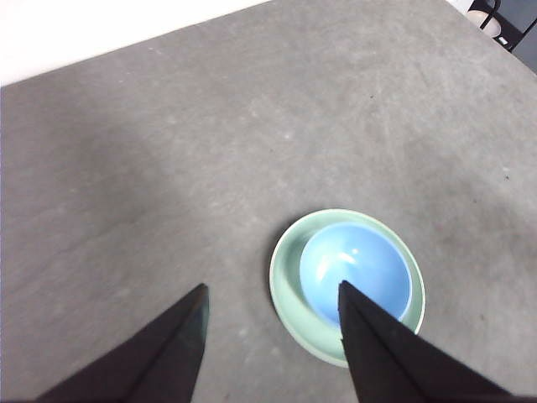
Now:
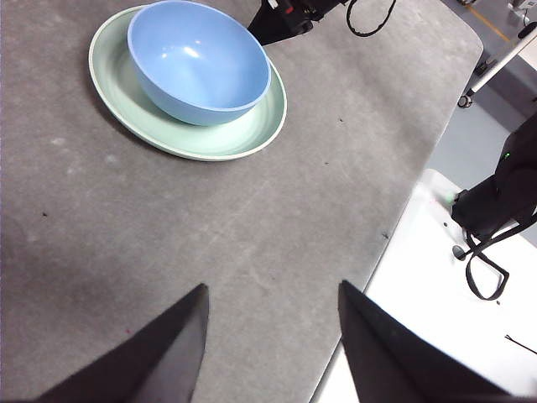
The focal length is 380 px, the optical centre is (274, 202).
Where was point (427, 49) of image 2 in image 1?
out of view
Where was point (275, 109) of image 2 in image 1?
[415, 310]
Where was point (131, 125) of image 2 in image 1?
[293, 330]
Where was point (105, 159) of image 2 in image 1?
[271, 351]
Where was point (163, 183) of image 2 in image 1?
[309, 377]
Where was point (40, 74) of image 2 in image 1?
[238, 271]
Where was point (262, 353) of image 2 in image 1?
out of view
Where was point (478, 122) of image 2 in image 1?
out of view
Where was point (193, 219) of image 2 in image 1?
out of view
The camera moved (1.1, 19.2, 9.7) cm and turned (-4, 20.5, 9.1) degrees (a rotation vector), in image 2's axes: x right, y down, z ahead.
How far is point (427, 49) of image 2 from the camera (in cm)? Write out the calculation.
In image 1: out of view, so can't triangulate
Estimated depth ≈ 67.6 cm
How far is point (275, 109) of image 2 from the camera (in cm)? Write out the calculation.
In image 1: (415, 310)
Lens distortion: small
Without the rotation = (415, 310) rotated by (4, -20.5, -9.1) degrees = (284, 264)
Parallax in y = 264 - 109 = 155 px
Pixels from centre = 264 - 202 = 62 px
Depth = (focal length × move down - pixels from centre × move ahead) / parallax = (380 × 19.2 - 62 × 9.7) / 155 = (7296 - 601.4) / 155 = 6694.6 / 155 = 43.2 cm
